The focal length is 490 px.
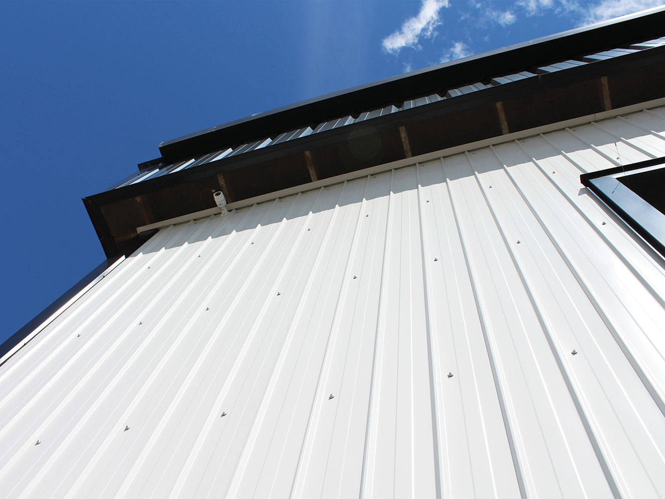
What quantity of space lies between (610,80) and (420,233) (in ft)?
12.0

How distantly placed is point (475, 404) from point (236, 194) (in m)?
5.69

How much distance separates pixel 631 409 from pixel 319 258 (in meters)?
3.04

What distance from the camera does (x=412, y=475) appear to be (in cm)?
220

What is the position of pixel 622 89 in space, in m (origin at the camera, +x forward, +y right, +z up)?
(6.21, 3.60, 2.00)

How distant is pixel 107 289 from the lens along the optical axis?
553 cm

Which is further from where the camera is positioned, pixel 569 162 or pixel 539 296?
pixel 569 162

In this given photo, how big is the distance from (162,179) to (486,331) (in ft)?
19.7

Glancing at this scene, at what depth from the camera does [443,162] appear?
21.4ft

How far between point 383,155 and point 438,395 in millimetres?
4898

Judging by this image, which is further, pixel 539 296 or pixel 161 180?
pixel 161 180

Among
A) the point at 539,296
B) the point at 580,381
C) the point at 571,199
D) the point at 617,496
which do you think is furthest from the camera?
the point at 571,199

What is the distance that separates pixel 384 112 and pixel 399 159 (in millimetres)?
1270

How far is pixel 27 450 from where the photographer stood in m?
3.17

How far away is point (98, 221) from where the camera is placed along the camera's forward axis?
737 centimetres

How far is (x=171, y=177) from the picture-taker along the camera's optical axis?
7531mm

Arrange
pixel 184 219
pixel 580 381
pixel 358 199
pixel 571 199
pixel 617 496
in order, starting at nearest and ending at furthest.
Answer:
pixel 617 496 < pixel 580 381 < pixel 571 199 < pixel 358 199 < pixel 184 219

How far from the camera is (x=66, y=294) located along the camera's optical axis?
17.8ft

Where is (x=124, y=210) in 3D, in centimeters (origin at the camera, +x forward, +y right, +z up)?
(761, -324, 61)

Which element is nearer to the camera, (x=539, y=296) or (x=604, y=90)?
(x=539, y=296)

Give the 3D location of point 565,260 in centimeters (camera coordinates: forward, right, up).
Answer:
(344, 161, -8)

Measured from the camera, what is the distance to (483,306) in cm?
323

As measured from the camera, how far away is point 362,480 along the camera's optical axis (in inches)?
88.7
